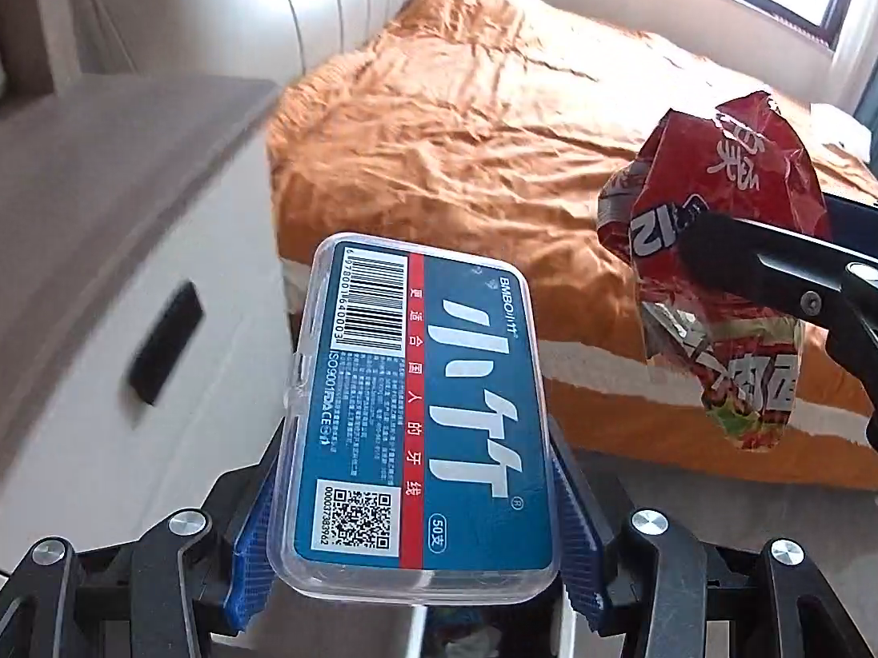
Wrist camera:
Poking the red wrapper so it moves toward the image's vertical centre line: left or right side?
Right.
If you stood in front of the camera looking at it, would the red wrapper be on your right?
No.
